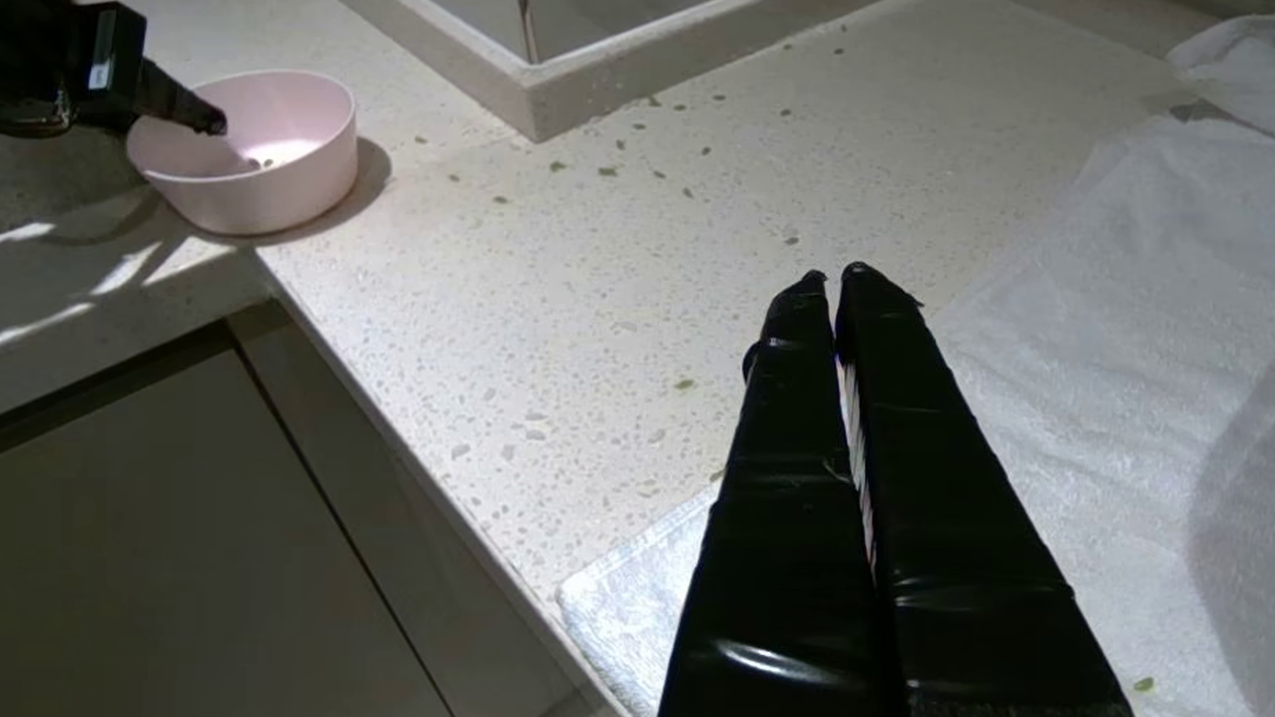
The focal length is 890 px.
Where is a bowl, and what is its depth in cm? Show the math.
Pixel: (249, 182)
Opposite edges: (139, 169), (354, 138)
Apparent size = sqrt((354 - 139)^2 + (169 - 138)^2) = 217 px
Real size: about 11.8 cm
Depth = focal length * real size / apparent size = 890 * 11.8 / 217 = 48.4 cm
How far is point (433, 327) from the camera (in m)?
0.46
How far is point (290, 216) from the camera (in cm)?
50.5
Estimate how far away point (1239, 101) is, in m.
0.56
